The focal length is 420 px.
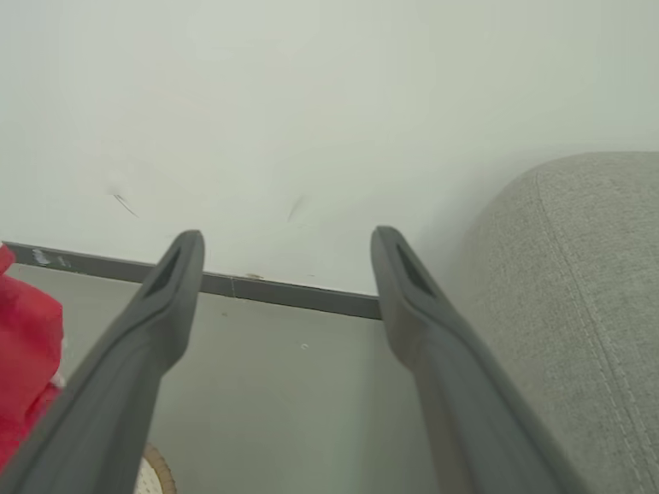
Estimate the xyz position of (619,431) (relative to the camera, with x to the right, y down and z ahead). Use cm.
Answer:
(12.1, 7.7, 19.6)

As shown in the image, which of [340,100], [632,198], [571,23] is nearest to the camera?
[632,198]

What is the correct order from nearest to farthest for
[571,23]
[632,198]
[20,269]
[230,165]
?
[632,198]
[571,23]
[230,165]
[20,269]

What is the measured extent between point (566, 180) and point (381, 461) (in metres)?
0.354

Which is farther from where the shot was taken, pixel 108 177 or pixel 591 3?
pixel 108 177

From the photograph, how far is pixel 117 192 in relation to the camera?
54.6 centimetres

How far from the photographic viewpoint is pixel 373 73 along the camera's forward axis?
0.393m

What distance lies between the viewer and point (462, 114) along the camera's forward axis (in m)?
0.407

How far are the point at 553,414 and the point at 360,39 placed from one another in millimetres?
314

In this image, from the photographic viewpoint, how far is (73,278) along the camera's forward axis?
66.4 centimetres

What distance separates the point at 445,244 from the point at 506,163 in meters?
0.119

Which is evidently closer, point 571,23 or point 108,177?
point 571,23

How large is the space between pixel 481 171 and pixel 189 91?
31.3cm

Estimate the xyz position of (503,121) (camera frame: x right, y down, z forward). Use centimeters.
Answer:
(15.8, -11.5, 40.6)

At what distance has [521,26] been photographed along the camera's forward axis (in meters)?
0.350

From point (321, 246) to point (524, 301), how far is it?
0.998 ft

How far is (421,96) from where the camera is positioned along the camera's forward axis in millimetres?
401

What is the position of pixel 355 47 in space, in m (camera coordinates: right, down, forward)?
(0.024, -0.179, 0.378)

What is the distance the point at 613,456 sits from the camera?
0.632 ft

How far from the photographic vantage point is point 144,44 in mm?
401

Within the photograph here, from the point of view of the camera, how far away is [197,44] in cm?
39.4

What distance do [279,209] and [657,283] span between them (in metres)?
0.373

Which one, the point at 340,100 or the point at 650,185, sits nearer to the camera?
the point at 650,185
